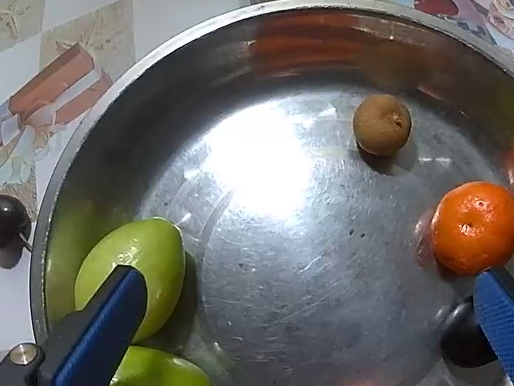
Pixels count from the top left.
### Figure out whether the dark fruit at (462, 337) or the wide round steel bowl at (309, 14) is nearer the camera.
Should be the dark fruit.

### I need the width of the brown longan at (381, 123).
Somewhere near 2.4 cm.

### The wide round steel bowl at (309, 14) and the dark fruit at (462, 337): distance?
14.5 cm

